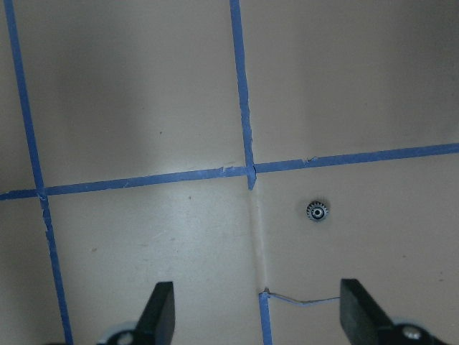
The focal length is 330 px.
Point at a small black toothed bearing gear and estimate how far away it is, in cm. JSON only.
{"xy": [316, 211], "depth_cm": 35.6}
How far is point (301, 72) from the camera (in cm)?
34.1
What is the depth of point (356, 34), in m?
0.332
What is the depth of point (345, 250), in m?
0.359
